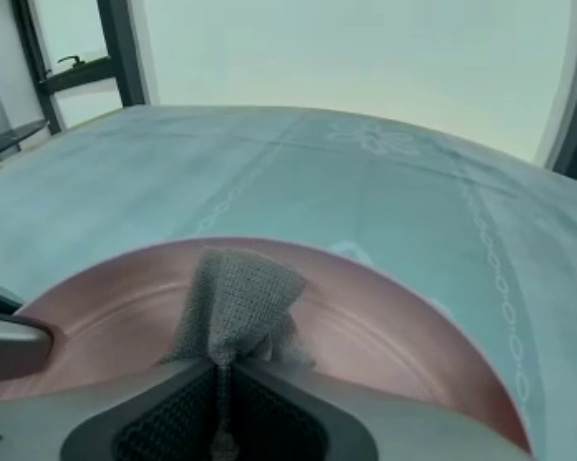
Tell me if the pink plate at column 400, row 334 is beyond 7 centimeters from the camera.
yes

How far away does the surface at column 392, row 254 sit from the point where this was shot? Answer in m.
0.194 meters

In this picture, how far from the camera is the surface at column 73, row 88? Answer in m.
1.011 meters

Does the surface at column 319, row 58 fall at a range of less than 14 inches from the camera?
no

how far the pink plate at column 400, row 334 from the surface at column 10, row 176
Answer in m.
0.586 meters

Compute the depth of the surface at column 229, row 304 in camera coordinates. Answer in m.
0.103 meters

